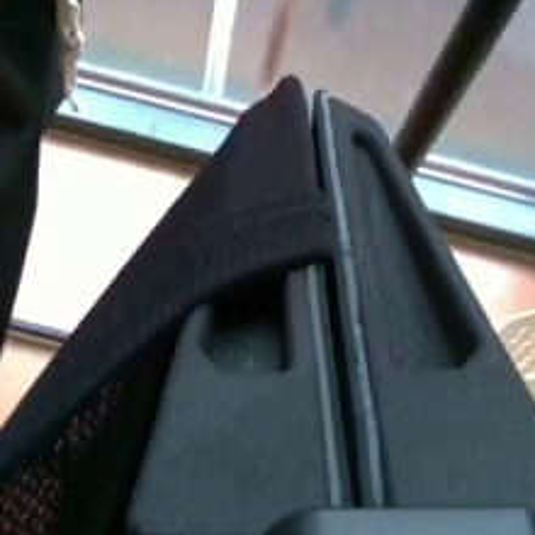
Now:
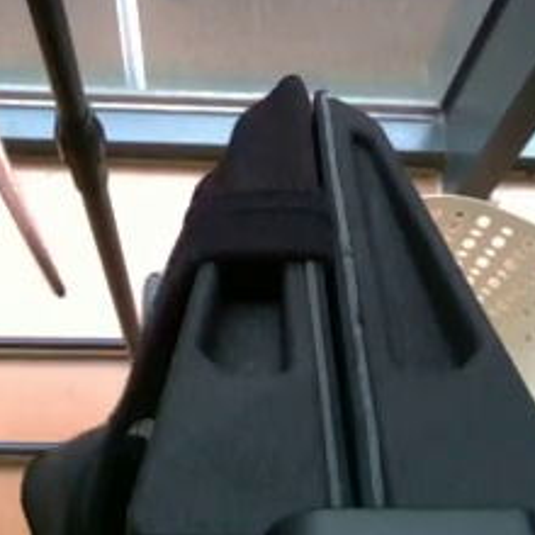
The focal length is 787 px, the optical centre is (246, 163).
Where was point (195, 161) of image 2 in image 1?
hidden
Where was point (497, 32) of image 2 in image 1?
out of view
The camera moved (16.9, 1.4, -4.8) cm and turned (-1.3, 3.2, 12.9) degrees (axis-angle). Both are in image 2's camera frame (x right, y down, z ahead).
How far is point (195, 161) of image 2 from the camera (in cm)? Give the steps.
Match in image 1: hidden, so can't triangulate
Depth ≈ 144.0 cm
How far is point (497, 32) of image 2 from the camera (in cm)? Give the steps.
Match in image 1: out of view, so can't triangulate
Depth ≈ 116.9 cm
